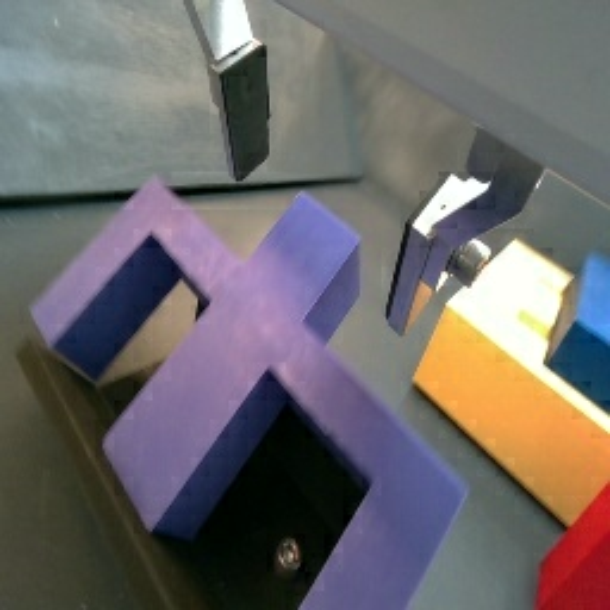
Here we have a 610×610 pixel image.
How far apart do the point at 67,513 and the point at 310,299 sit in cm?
10.7

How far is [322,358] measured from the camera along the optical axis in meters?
0.121

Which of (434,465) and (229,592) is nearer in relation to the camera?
(434,465)

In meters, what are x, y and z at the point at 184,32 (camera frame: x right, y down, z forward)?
(-0.113, -0.203, 0.367)

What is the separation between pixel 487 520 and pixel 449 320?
0.088 m

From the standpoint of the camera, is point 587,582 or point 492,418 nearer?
point 587,582

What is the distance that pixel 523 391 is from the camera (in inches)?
8.50

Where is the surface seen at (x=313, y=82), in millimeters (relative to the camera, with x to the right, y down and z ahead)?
(21, -233, 517)

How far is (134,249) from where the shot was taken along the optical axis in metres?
0.153

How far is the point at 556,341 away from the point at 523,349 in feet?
0.069

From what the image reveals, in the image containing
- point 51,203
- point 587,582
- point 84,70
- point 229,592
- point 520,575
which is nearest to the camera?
point 229,592

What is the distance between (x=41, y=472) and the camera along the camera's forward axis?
0.141 meters

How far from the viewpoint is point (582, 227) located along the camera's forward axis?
0.431m

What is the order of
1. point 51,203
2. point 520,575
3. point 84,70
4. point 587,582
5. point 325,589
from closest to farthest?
point 325,589
point 587,582
point 520,575
point 51,203
point 84,70

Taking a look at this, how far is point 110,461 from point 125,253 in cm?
6.5

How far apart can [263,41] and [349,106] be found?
0.173 m

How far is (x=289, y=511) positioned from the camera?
0.158 m

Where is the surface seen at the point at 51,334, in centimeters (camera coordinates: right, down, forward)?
(-9.7, 0.9, 14.5)

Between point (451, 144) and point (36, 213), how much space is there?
470 millimetres

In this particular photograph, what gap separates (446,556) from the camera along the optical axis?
177 mm

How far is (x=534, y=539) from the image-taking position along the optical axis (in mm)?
202

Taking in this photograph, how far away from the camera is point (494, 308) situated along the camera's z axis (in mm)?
255

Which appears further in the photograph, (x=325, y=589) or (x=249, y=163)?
(x=249, y=163)
